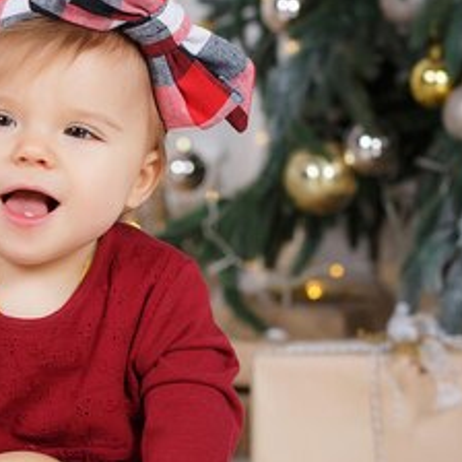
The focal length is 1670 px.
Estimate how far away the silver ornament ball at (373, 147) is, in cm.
181.4
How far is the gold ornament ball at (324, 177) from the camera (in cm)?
181.2
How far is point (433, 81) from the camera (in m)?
1.74
